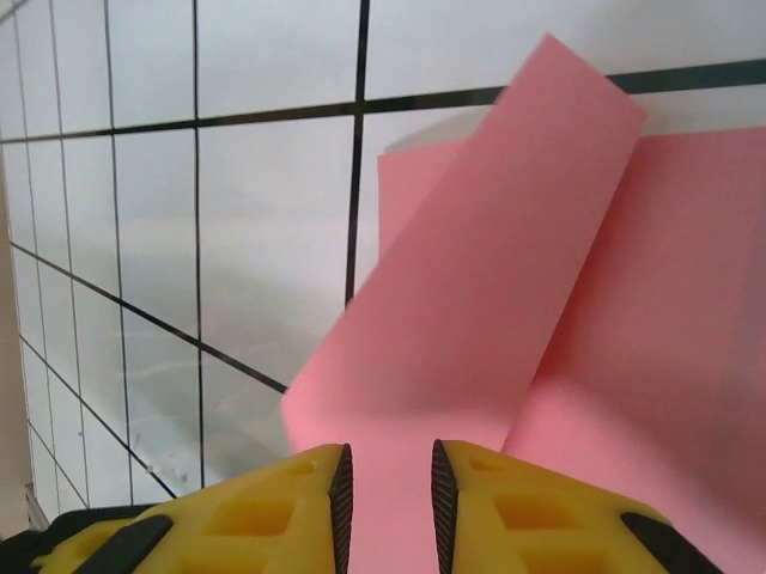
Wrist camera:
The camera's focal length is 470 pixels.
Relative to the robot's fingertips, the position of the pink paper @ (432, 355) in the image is higher.
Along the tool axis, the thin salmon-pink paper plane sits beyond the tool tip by 0.019 m.
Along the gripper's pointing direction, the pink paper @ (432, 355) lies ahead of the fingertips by 0.017 m.
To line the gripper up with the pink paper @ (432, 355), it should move 0.009 m to the right and 0.014 m up.
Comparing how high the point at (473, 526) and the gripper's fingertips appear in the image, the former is lower.
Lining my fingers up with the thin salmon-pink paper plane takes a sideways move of 0.026 m to the right.
